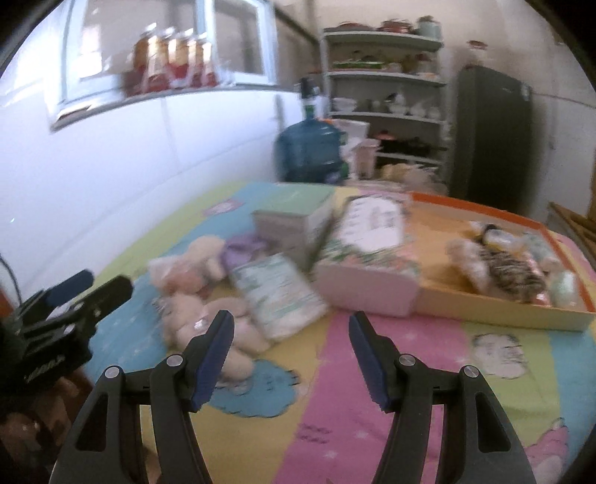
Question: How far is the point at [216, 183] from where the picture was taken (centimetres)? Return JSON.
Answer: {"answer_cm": 59.4}

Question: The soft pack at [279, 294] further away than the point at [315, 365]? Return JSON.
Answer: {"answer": true}

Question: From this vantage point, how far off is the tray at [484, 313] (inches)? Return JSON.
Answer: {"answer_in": 5.9}

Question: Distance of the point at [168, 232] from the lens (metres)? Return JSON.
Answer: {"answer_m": 0.370}

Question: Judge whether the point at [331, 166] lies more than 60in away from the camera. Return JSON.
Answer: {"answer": false}

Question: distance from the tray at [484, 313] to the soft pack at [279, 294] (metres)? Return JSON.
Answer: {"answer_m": 0.190}

